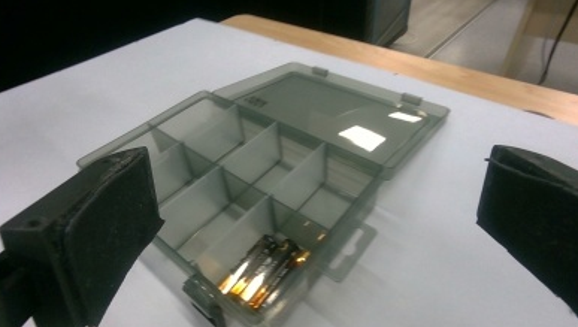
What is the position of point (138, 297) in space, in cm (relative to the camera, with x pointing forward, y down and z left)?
(21.0, 8.7, 9.7)

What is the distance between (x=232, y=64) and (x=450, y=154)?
31.2 cm

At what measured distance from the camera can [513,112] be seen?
0.32 meters

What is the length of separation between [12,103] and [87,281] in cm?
48.6

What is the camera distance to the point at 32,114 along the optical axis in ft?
1.30

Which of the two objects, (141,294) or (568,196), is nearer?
(568,196)

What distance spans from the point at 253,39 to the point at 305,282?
42.1 cm

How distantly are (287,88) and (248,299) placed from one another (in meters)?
0.24

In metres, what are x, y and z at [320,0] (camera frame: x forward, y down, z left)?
(1.348, -0.679, -0.131)

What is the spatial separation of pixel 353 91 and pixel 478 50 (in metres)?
1.96

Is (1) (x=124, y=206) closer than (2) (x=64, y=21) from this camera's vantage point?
Yes

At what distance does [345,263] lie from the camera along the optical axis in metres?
0.18

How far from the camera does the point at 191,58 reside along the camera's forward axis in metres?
0.48

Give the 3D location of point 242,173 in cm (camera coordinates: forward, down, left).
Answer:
(26.0, 0.8, 3.7)

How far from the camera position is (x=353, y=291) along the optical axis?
20.3 cm

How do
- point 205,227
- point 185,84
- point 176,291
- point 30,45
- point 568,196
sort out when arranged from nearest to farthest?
point 568,196
point 176,291
point 205,227
point 185,84
point 30,45

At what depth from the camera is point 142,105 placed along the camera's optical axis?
39.3 centimetres

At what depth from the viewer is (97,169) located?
73 millimetres

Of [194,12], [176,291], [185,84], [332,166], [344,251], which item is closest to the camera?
[344,251]

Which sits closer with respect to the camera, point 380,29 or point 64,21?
point 64,21

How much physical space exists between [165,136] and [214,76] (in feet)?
0.62

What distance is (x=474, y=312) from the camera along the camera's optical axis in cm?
18.7

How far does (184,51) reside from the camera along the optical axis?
1.661ft
